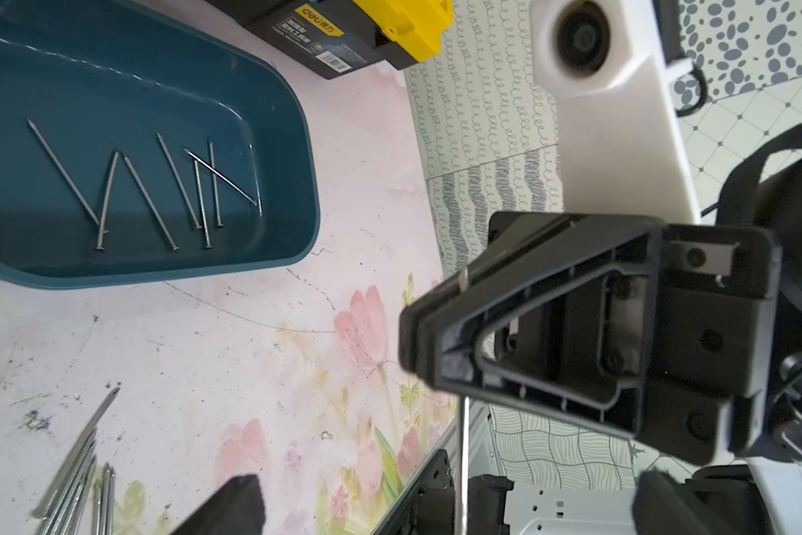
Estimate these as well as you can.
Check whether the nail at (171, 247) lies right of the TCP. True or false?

false

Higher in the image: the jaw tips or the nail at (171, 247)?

the nail at (171, 247)

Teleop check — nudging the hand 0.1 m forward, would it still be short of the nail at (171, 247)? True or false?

true

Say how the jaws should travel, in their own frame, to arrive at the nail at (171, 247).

0.215 m left, 0.052 m down, 0.234 m forward

